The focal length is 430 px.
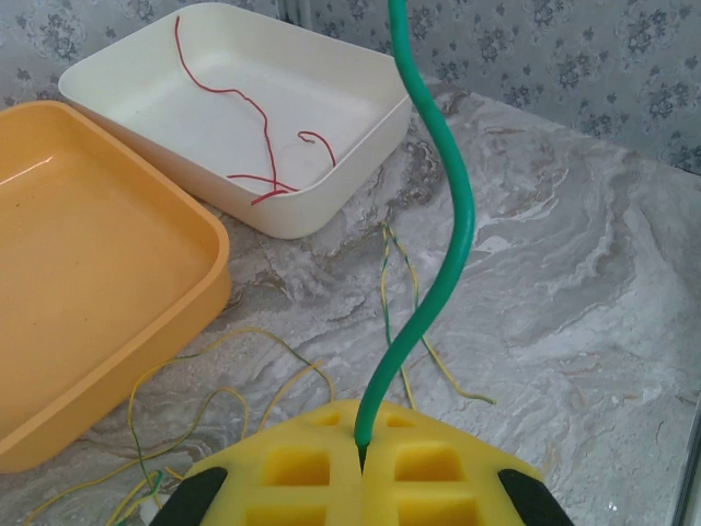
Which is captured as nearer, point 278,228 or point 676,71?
point 278,228

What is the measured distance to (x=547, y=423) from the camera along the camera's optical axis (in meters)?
0.327

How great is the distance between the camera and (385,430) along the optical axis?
0.250ft

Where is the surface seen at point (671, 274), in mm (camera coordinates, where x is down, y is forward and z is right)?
(10, 405, 301)

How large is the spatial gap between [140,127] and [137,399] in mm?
358

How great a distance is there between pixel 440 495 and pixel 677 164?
66.1cm

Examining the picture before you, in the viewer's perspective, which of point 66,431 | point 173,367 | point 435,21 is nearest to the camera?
point 66,431

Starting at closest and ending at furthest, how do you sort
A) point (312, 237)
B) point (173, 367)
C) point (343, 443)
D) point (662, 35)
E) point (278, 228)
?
point (343, 443), point (173, 367), point (278, 228), point (312, 237), point (662, 35)

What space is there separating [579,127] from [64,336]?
665 mm

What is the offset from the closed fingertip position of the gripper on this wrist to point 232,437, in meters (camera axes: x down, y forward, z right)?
(0.097, 0.232, -0.095)

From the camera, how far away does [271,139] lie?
1.718ft

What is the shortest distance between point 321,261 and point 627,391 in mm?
283

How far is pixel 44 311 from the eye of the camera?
0.386m

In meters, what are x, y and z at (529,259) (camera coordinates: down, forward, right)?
(-0.004, 0.418, 0.170)

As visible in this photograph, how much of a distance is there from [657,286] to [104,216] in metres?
0.556

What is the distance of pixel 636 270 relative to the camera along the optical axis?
1.340ft

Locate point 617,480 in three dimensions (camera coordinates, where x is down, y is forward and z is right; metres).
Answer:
(0.155, 0.303, 0.187)

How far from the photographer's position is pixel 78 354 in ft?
1.185

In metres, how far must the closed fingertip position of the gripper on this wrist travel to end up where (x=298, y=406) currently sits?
0.262

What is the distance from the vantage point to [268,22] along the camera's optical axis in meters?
0.554

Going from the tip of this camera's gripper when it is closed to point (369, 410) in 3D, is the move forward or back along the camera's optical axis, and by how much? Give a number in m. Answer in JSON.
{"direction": "back", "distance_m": 0.018}

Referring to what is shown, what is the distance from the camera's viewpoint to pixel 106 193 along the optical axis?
0.470 metres

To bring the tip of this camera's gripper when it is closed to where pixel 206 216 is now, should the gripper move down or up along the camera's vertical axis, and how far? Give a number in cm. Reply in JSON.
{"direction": "up", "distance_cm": 7.5}

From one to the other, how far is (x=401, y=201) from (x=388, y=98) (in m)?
0.146

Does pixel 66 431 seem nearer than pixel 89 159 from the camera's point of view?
Yes

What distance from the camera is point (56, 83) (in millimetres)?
514
